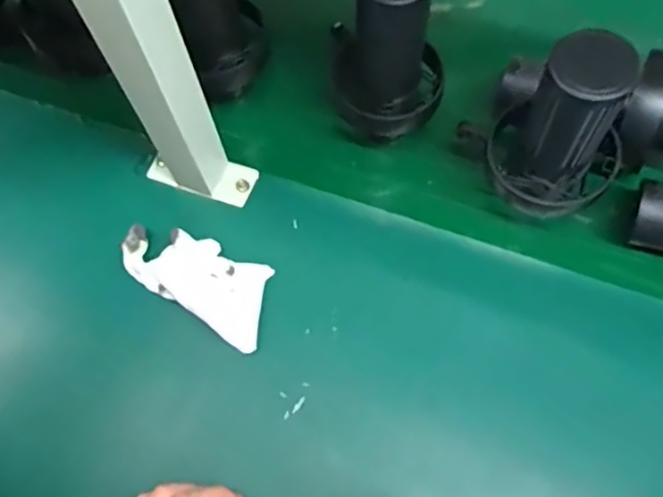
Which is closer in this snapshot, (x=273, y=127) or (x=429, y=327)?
(x=429, y=327)

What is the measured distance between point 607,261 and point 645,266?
0.031 metres

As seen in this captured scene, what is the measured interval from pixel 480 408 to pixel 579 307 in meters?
0.135

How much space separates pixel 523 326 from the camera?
1.725 feet

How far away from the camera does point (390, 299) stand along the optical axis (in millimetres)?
573

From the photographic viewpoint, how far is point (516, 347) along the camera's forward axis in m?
0.535

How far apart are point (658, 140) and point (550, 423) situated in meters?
0.258

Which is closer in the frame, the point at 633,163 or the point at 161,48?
the point at 161,48

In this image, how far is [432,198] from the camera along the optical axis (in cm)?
58.6

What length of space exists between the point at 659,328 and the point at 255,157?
43.0 centimetres

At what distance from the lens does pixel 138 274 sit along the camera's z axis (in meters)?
0.474

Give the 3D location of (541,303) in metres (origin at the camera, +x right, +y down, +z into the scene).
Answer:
(0.182, 0.047, 0.510)

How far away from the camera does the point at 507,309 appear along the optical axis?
1.732 ft

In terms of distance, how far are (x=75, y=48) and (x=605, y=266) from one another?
546 mm

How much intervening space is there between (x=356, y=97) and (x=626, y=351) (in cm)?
30.6

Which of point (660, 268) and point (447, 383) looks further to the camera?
point (447, 383)

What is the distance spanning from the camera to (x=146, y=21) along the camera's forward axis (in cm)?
34.6

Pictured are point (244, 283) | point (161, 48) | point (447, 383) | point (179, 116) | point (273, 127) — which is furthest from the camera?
point (273, 127)

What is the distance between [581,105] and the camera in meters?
0.370

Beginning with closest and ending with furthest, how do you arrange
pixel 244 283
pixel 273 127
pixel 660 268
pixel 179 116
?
pixel 179 116
pixel 244 283
pixel 660 268
pixel 273 127

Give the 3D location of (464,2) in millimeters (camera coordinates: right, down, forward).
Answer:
(139, -258, 605)

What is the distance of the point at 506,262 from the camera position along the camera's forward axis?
51.2cm

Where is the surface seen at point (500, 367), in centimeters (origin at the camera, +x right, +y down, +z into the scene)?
(15.7, 11.1, 54.7)
